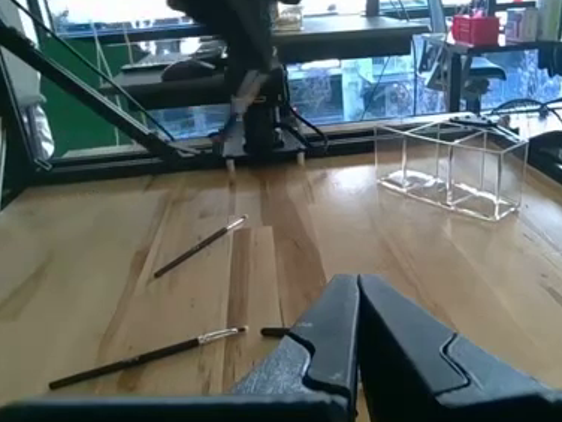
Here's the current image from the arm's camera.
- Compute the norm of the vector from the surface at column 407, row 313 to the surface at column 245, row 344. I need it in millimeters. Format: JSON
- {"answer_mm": 308}
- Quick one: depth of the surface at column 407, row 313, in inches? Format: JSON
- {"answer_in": 3.3}
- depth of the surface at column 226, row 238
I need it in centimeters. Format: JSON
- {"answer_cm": 53.6}
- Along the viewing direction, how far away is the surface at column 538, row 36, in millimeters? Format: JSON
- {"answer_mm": 2159}
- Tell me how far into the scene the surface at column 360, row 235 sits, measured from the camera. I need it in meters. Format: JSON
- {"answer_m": 0.512}
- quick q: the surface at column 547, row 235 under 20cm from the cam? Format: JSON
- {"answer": false}
